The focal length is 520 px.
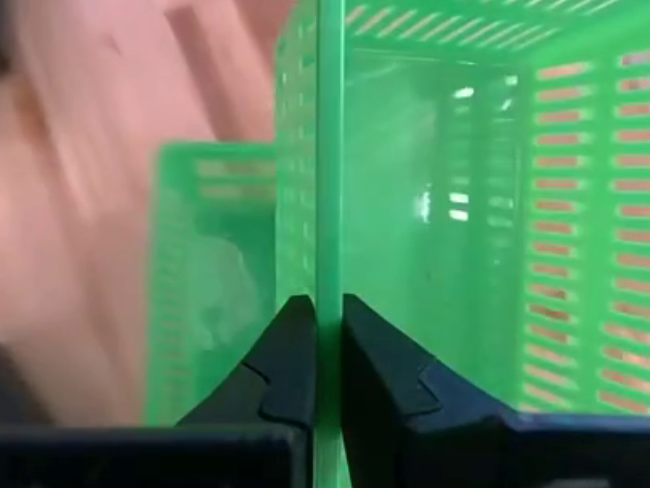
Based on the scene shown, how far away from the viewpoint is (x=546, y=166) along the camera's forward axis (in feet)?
0.660

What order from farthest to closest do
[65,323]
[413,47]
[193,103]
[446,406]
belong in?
1. [193,103]
2. [65,323]
3. [413,47]
4. [446,406]

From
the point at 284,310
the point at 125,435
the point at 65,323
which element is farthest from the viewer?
the point at 65,323

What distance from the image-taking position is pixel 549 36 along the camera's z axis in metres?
0.184

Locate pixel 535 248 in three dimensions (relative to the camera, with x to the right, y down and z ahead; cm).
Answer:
(7.9, 0.1, 20.6)

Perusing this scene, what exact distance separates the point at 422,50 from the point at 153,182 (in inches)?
6.83

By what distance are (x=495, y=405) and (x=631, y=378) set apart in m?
0.141

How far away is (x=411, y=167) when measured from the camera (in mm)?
192

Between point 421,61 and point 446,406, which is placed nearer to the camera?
point 446,406

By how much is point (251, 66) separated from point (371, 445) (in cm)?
28.7

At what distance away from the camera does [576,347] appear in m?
0.195

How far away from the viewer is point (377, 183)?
0.188 metres

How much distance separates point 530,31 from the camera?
7.09 inches

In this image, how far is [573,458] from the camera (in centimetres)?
3.7

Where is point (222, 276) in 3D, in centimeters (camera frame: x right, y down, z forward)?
(-5.7, 1.8, 28.5)

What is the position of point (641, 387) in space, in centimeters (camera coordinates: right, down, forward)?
(10.1, 4.6, 17.8)

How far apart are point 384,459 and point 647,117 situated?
0.513 feet

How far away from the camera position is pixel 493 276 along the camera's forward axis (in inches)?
8.11

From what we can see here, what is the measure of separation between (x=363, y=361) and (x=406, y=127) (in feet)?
0.425

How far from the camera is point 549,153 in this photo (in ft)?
0.657

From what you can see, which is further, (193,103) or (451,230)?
(193,103)

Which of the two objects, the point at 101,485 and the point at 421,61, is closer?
the point at 101,485

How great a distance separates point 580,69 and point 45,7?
30.4cm
